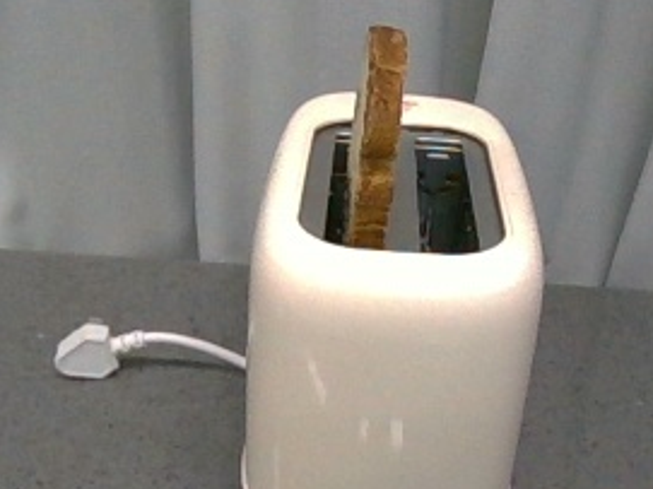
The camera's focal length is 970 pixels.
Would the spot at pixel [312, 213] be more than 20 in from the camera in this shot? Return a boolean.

False

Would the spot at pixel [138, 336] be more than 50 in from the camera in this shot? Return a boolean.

False

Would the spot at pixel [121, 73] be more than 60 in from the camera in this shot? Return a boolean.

False

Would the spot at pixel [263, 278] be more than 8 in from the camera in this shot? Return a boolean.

True

